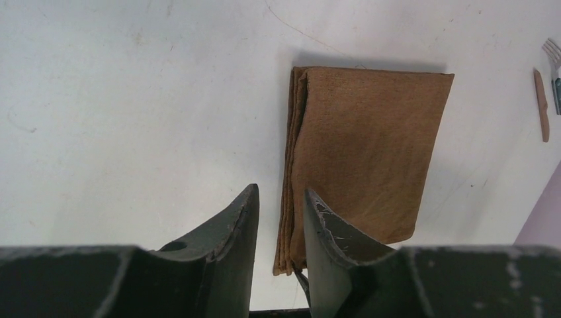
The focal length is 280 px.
Which one's nearer, the surface at (71, 28) or the reddish-brown knife at (542, 106)? Reply in plain English.
I'd say the surface at (71, 28).
Let me know the depth of the surface at (194, 193). A rough figure will do. Reply in plain English.
Around 10 in.
Tell me how far it is between the reddish-brown knife at (542, 106) and the surface at (194, 193). A rough figure will do. Reply in plain English.
About 26 in.
How far off is the surface at (444, 221) from whoever took this picture? A rough figure will do. Reply in plain English.
It's about 20 in away.
I need to know: is the surface at (403, 132) over 9.3 in from the camera?
Yes
When you look at this picture and think about how far things are from the camera, which would you say is nearer, the surface at (169, 37) or the surface at (413, 94)? Reply in plain English.
It looks like the surface at (169, 37) is nearer.
Distance of the surface at (159, 33) from the lens? A rough figure will do. Reply in plain English.
It's 8 in away.
The surface at (413, 94) is how far from the surface at (159, 33)? A rough figure will do. Reply in plain English.
Roughly 11 in in a straight line.
